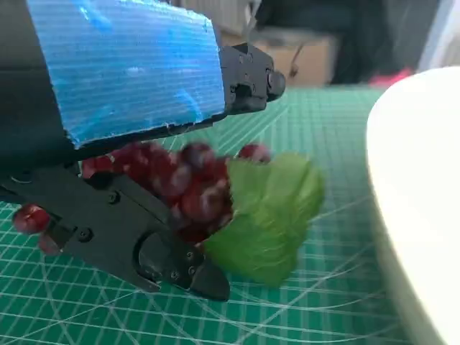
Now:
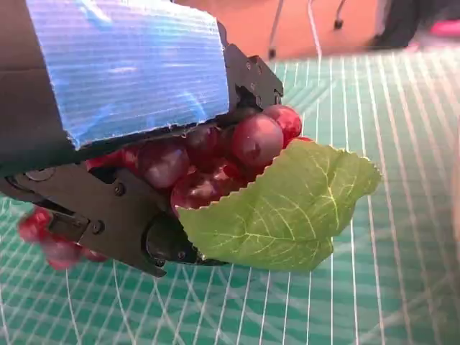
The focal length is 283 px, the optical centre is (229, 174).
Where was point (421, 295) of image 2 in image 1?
[350, 260]
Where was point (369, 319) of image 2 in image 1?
[311, 279]
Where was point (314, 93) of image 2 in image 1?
[270, 115]
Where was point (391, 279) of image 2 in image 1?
[328, 251]
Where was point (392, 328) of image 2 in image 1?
[328, 285]
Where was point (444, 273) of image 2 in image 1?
[367, 244]
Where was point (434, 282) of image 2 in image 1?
[360, 251]
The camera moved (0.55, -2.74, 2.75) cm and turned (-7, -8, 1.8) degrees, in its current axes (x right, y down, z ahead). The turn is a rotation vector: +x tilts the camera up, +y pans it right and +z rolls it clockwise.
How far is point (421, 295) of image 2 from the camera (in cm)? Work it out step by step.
Same point in image 1: (350, 260)
Lens distortion: small
Without the rotation = (350, 260) rotated by (7, 8, -1.8) degrees = (398, 224)
Shift in y = 224 - 295 = -71 px
Pixels from centre = 224 - 174 = 50 px
Depth = (focal length * move down - pixels from centre * move ahead) / shift = (283 * (-2.74) - 50 * 2.75) / (-71) = (-775.42 - 137.5) / (-71) = -912.92 / (-71) = 12.9 cm
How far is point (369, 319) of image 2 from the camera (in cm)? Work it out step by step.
Same point in image 1: (311, 279)
Lens distortion: small
Without the rotation = (311, 279) rotated by (7, 8, -1.8) degrees = (355, 242)
Shift in y = 242 - 319 = -77 px
Pixels from centre = 242 - 174 = 68 px
Depth = (focal length * move down - pixels from centre * move ahead) / shift = (283 * (-2.74) - 68 * 2.75) / (-77) = (-775.42 - 187) / (-77) = -962.42 / (-77) = 12.5 cm
